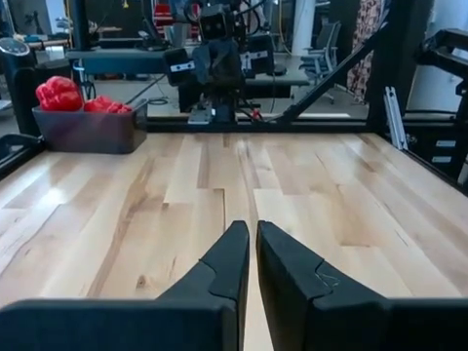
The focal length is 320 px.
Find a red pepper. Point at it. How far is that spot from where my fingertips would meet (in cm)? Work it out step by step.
Where the fingertips would meet: at (253, 234), depth ≈ 11.0 cm
Red pepper: at (58, 93), depth ≈ 57.5 cm
Forward = object depth - fingertip depth = 57.5 - 11.0 = 46.5 cm
Right of the fingertips ≈ -31.4 cm
Down from the fingertips ≈ -17.7 cm
Total distance = sqrt(forward^2 + right^2 + down^2) = sqrt(46.5^2 + (-31.4)^2 + (-17.7)^2) = 58.8 cm
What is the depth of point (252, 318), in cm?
27.1
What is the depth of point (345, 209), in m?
0.433
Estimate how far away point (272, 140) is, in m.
0.683
